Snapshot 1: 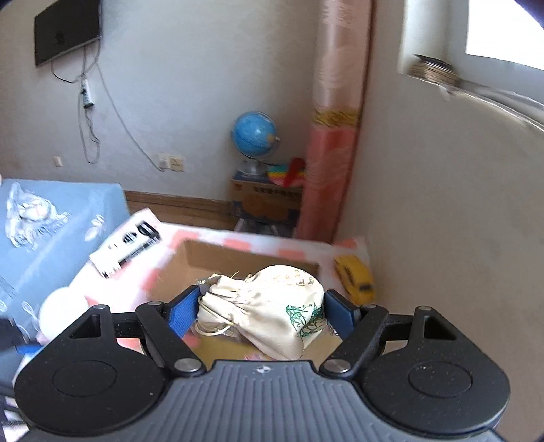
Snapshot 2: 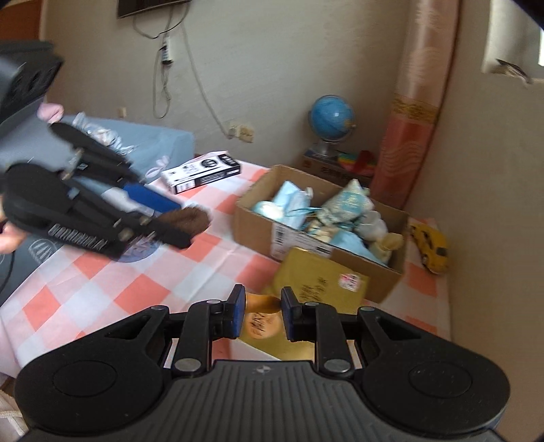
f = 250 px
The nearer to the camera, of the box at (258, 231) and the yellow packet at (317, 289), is the yellow packet.
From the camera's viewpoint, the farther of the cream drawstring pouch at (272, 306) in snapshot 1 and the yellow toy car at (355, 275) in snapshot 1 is the yellow toy car.
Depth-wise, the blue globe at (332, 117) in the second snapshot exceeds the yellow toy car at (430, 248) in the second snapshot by 604 millimetres.
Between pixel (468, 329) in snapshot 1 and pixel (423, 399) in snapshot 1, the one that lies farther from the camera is pixel (468, 329) in snapshot 1.
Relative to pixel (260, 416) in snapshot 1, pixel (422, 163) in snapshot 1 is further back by 258 millimetres.
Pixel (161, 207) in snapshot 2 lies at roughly 206 millimetres from the camera.
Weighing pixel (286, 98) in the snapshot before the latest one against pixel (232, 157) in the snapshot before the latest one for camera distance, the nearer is pixel (286, 98) in the snapshot before the latest one.
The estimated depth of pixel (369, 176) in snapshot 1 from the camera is 584 millimetres.
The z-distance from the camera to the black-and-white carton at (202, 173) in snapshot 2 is 472 millimetres.
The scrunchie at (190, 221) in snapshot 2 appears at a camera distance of 195 millimetres.
